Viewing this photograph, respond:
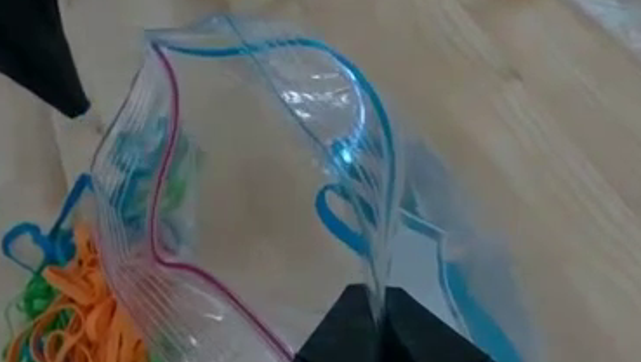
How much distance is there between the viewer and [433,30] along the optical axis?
0.36 metres

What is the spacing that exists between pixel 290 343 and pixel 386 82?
0.549 ft

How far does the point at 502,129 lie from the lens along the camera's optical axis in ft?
1.03

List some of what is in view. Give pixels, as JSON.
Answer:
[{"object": "open bag", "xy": [259, 199]}]

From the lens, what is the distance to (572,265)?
0.900ft

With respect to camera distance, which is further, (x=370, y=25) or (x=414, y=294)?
(x=370, y=25)

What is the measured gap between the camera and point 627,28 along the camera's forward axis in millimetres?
312

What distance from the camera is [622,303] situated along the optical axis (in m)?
0.26

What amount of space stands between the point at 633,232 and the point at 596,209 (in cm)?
2.0

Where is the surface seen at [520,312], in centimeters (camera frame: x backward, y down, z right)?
(-27.4, 6.4, 9.8)

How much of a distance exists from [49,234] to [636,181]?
14.67 inches

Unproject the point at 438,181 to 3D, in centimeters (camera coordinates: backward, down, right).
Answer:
(-31.7, 0.1, 6.6)

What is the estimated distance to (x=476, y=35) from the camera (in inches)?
13.59

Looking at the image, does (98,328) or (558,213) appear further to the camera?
(98,328)

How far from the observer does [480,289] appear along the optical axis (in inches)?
11.21

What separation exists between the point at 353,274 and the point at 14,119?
0.33m

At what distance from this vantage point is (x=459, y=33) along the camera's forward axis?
0.35m

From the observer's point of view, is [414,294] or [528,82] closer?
[414,294]
